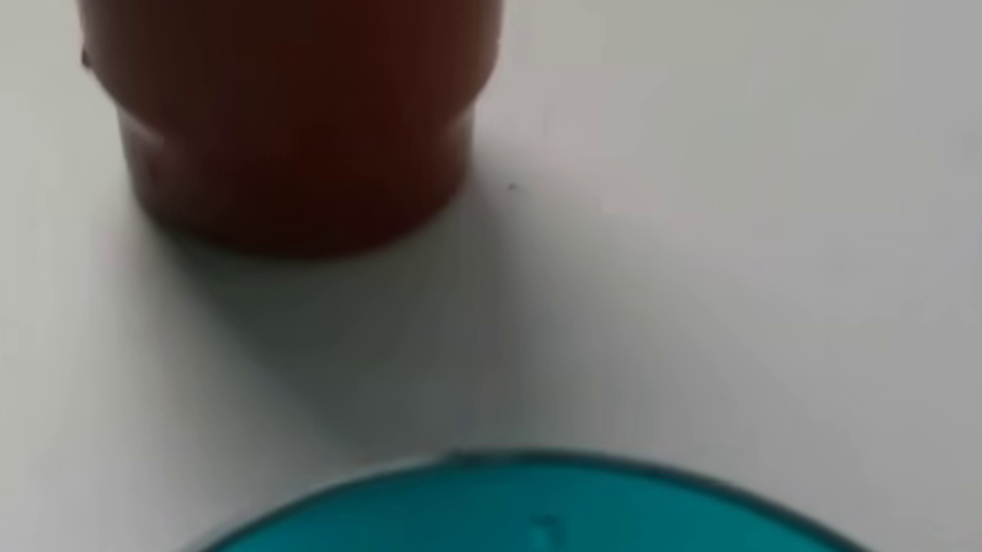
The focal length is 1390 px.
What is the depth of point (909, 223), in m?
0.27
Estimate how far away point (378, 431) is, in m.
0.23
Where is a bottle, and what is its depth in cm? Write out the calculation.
Location: (294, 51)
Edges: (97, 76), (488, 76)
Apparent size = 488 - 97 = 391 px
Physical size ≈ 6.9 cm
Depth = focal length · physical size / apparent size = 1390 · 6.9 / 391 = 24.5 cm
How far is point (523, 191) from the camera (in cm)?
27.7
